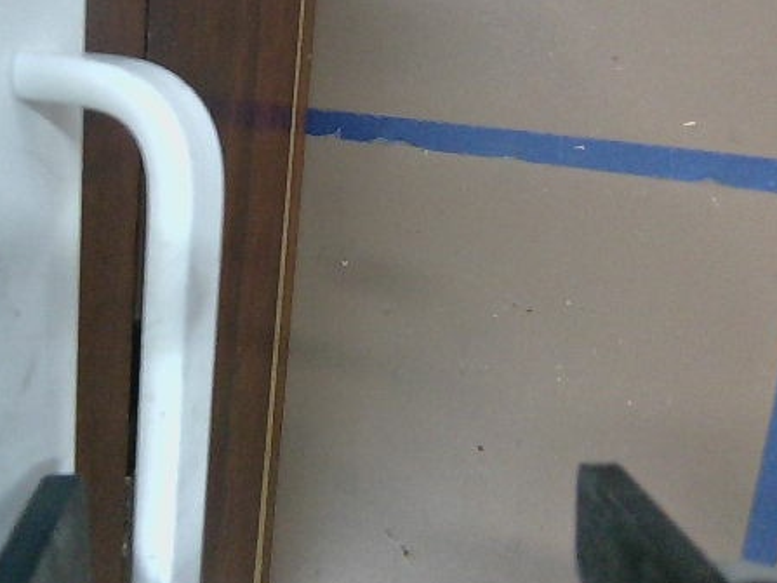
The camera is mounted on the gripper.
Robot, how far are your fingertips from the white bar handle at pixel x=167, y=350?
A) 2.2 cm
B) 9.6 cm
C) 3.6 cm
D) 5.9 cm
D
